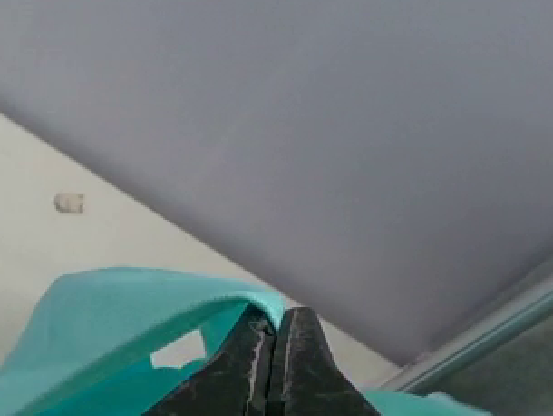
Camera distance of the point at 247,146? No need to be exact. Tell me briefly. Roughly 25 inches from the viewpoint.
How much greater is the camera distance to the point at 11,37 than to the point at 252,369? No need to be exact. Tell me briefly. Roughly 19 inches farther from the camera.
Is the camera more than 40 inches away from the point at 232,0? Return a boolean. False
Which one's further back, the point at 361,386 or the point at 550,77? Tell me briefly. Looks like the point at 361,386.
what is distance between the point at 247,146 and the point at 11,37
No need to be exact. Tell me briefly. About 8 inches apart.
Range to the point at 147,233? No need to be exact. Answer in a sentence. It's about 25 inches away.
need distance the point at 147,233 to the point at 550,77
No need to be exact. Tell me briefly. Estimated: 14 inches.
